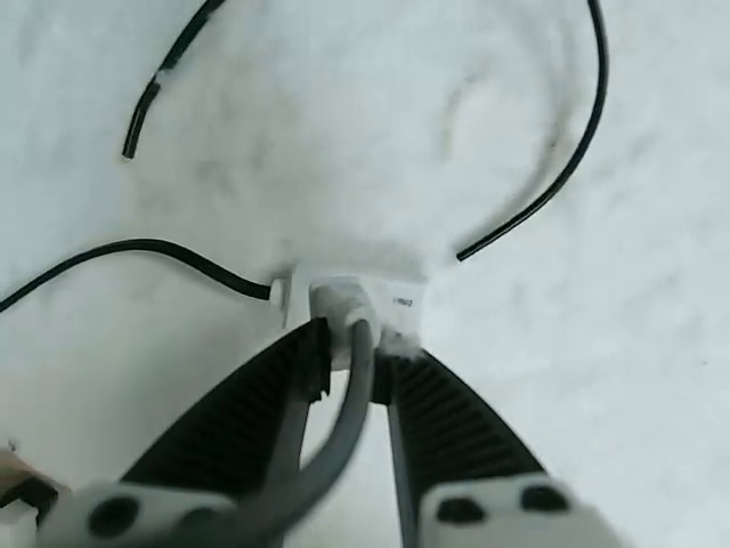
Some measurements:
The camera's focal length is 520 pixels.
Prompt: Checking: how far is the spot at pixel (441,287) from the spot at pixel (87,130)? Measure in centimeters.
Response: 14.7 cm

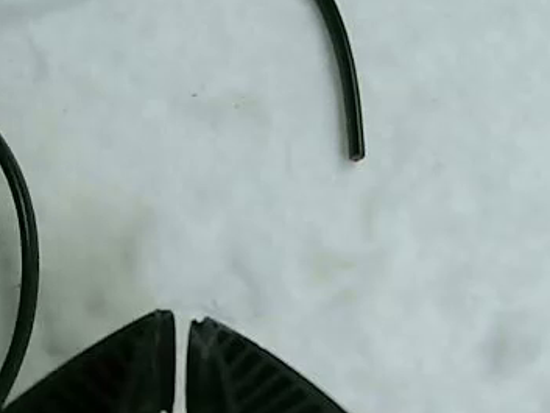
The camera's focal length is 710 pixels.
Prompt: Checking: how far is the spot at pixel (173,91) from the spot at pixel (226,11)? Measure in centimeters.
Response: 2.5 cm

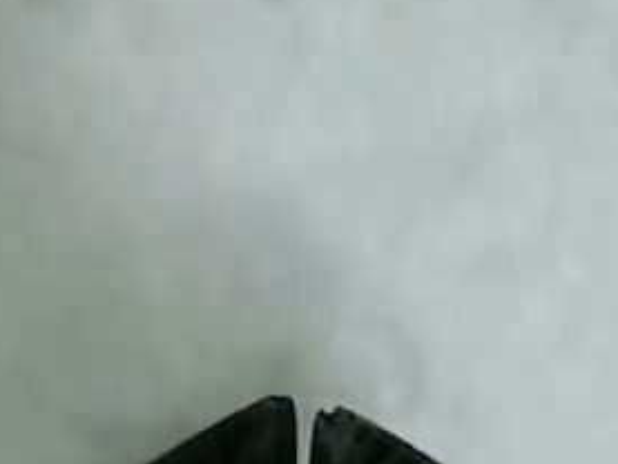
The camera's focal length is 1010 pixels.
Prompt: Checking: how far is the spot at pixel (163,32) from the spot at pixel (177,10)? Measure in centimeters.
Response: 0.4 cm

